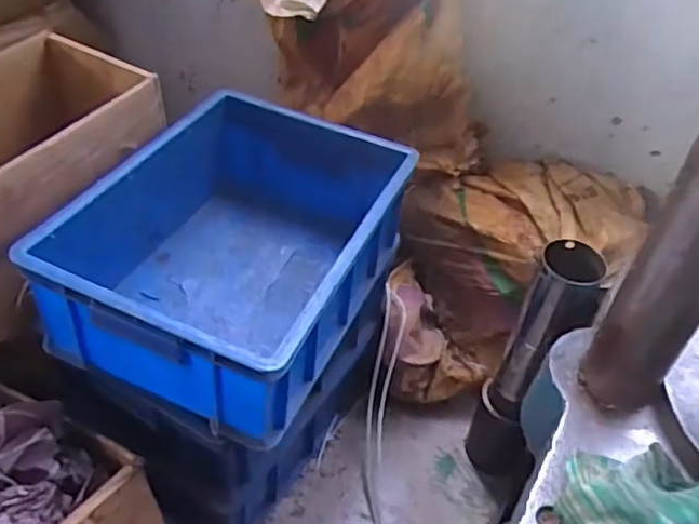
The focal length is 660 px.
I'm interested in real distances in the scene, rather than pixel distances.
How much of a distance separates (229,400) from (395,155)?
1.267ft

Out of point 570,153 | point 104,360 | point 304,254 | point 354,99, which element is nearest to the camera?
point 104,360

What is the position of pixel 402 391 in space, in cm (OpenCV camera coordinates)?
(8.5, 20.7, 105.0)

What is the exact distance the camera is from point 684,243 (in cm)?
44.8

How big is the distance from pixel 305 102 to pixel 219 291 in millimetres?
459

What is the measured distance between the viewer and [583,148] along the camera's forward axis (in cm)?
112.8

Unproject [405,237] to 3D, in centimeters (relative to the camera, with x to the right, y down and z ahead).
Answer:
(9.2, -4.1, 108.0)

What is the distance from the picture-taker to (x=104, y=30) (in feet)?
4.903

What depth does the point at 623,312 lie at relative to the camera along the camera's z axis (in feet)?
1.660

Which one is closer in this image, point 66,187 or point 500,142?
point 66,187

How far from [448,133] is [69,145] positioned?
596 mm

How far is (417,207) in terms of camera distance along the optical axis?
3.450 feet

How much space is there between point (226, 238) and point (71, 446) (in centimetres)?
35.3

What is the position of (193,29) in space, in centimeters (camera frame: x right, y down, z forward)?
(-33.4, -49.9, 142.3)

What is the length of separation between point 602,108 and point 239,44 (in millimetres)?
754

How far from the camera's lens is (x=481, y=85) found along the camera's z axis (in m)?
1.119

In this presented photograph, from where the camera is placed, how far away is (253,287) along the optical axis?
0.848 metres

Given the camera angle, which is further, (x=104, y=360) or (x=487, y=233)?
(x=487, y=233)

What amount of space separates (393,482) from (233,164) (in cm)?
52.7

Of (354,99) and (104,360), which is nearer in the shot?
(104,360)

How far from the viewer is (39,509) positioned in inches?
25.18

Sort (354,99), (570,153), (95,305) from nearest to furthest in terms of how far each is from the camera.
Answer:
(95,305) → (354,99) → (570,153)

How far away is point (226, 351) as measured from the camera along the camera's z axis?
1.929ft
